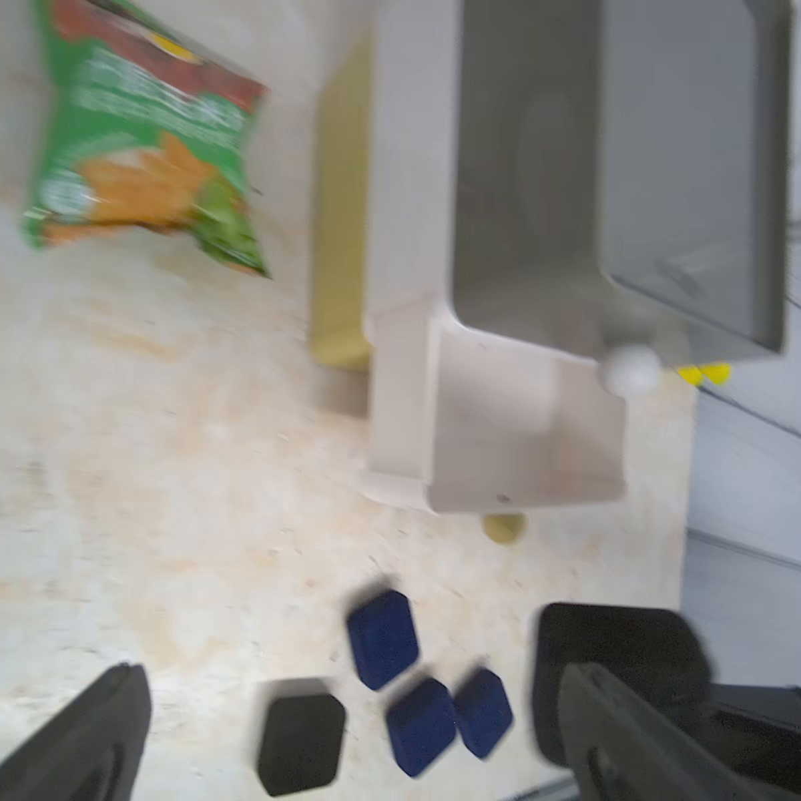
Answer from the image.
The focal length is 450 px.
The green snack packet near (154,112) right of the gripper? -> no
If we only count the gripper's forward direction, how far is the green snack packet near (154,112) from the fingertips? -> Around 208 mm forward.
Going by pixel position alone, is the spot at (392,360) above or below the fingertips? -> In the picture, the spot at (392,360) is above the fingertips.
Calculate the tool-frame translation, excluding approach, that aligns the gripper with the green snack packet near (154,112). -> It's 94 mm left and 118 mm up in the gripper's frame.
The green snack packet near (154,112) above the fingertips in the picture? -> Yes.
